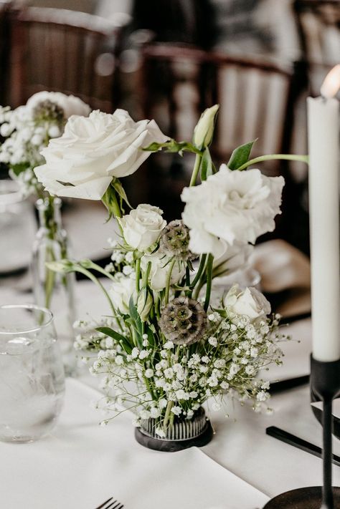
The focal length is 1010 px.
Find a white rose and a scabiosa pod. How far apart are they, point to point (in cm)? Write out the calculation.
White rose: pixel (96, 154), depth: about 79.0 cm
Scabiosa pod: pixel (183, 321), depth: about 81.8 cm
Difference across the image: about 14.9 cm
Depth difference = 81.8 - 79.0 = 2.8 cm
Straight-line distance = sqrt(difference across the image^2 + depth difference^2) = sqrt(14.9^2 + 2.8^2) = 15.2 cm
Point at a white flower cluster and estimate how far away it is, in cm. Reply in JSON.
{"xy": [188, 369], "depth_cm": 85.4}
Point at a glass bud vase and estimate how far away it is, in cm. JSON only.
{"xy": [52, 280], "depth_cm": 111.5}
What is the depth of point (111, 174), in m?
0.809
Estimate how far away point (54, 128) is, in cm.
105.9
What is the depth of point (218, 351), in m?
0.863
